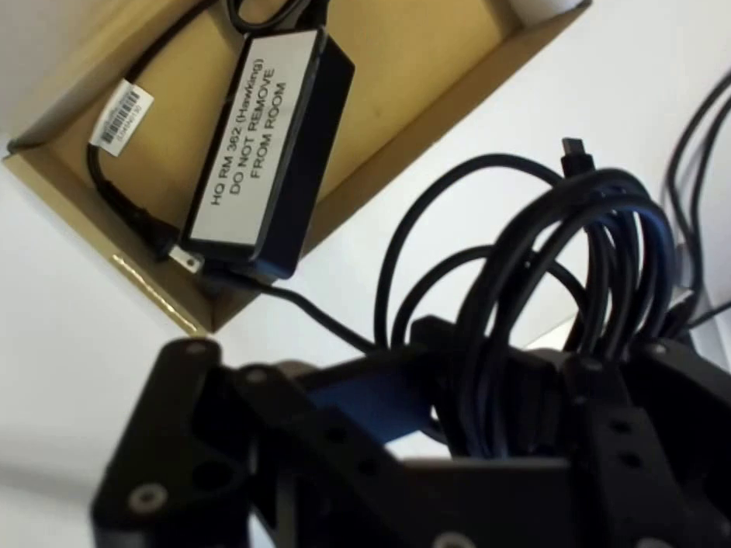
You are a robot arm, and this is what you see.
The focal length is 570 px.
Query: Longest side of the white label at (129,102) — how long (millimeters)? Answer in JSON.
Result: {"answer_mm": 39}
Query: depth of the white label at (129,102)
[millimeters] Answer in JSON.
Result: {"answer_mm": 312}
